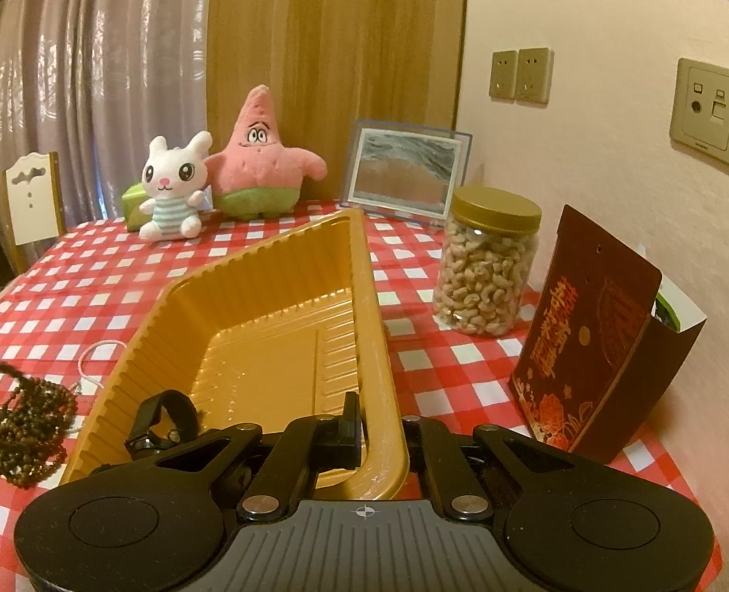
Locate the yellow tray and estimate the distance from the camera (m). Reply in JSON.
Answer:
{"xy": [270, 292], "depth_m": 0.298}

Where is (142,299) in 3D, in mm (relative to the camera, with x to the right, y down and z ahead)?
(-280, 1, 387)

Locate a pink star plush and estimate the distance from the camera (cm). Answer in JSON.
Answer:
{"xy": [261, 158], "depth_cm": 53.7}

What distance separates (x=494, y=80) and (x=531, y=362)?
18.88 inches

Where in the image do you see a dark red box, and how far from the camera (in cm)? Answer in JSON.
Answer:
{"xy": [590, 349], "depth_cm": 18.0}

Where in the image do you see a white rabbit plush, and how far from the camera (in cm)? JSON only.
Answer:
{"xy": [175, 192], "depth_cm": 49.0}

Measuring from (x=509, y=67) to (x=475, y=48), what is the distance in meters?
0.146

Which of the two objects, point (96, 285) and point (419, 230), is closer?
point (96, 285)

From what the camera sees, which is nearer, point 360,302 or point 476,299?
point 360,302

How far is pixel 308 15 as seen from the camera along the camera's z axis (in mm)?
501

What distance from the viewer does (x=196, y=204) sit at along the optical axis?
0.512 m

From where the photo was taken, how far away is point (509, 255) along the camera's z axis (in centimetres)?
31.2

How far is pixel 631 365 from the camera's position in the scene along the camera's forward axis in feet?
0.491

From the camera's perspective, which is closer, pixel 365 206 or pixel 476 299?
pixel 476 299

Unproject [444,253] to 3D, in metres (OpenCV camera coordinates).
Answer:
(0.081, -0.044, 0.352)

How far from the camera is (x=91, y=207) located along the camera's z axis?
1.273m

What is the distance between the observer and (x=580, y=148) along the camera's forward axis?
1.097 ft

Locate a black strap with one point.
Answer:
[166,416]

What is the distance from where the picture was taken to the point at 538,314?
244 millimetres

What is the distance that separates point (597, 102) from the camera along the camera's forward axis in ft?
0.946

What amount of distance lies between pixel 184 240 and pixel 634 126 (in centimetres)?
63.6

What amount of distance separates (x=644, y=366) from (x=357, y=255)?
0.182 meters
